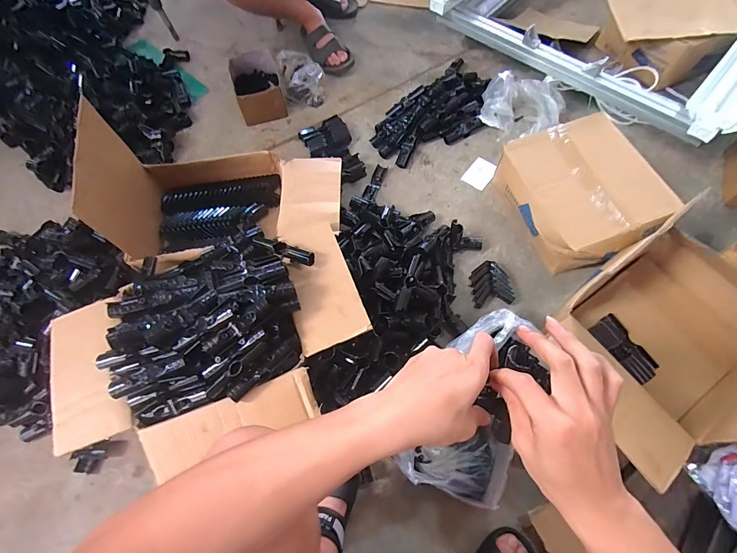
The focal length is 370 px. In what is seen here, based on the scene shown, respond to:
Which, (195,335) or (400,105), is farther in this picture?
(400,105)

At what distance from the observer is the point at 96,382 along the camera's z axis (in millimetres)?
642

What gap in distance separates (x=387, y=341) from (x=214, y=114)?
89.1cm

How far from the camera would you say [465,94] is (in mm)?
1045

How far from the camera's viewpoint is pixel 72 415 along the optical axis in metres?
0.639

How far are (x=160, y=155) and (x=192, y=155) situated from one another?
0.082m

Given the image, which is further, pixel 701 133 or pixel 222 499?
pixel 701 133

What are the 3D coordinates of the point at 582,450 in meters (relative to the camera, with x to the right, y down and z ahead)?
(0.172, 0.140, 0.294)

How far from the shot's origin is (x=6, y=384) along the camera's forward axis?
75.7cm

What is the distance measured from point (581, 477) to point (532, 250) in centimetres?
67.2

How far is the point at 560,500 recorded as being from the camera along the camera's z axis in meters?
0.305

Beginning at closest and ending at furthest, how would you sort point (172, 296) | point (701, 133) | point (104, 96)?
point (172, 296)
point (701, 133)
point (104, 96)

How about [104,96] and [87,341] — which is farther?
[104,96]

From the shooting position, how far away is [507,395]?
355mm

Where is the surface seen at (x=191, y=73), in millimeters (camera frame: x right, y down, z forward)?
(-580, -663, 1196)

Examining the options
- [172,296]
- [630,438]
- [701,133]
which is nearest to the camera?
[630,438]

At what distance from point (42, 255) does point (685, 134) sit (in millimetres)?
1531

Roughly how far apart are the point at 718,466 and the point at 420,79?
3.855 feet

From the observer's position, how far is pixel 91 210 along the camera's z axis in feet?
2.176

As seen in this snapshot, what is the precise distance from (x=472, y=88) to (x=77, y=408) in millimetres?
1198

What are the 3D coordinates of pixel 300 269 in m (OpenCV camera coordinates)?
(-0.136, -0.013, 0.730)

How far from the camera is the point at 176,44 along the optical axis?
1.284 m

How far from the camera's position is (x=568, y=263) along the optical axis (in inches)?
32.56
